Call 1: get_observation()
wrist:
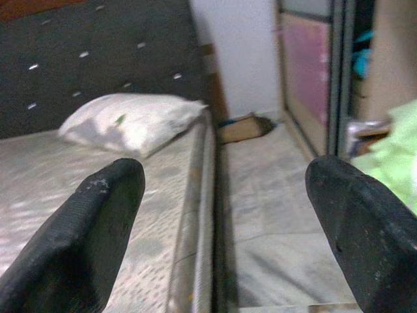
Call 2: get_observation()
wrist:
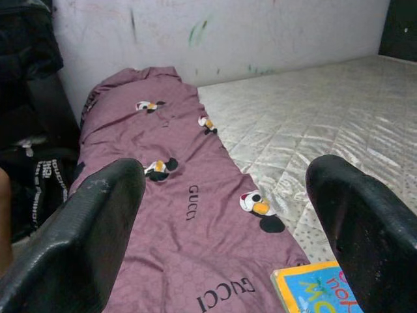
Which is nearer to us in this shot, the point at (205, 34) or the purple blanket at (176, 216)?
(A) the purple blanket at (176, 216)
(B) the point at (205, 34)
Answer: A
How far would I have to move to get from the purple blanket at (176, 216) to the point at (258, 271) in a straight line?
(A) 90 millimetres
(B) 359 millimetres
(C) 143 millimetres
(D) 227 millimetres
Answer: D
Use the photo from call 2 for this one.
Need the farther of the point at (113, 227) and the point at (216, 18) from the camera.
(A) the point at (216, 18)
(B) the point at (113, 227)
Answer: A
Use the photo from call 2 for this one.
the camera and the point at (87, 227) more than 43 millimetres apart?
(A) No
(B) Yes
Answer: B
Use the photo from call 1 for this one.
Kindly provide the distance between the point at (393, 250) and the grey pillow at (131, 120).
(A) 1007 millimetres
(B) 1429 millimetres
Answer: A
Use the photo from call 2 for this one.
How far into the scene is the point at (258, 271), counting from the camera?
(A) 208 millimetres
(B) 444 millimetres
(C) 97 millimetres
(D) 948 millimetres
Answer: B
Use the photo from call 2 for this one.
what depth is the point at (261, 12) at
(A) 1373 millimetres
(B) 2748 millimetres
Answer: A
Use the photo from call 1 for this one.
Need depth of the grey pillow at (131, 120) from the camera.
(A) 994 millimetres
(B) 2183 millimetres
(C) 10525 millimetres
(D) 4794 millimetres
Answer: A
